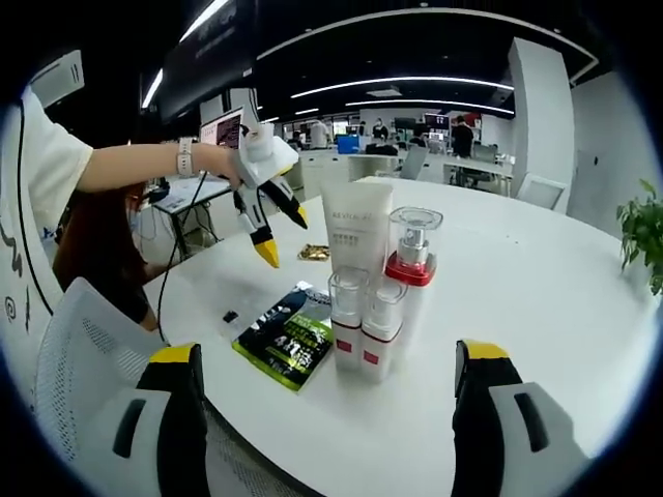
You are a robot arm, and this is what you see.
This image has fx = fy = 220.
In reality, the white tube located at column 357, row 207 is 5.0 centimeters wide.
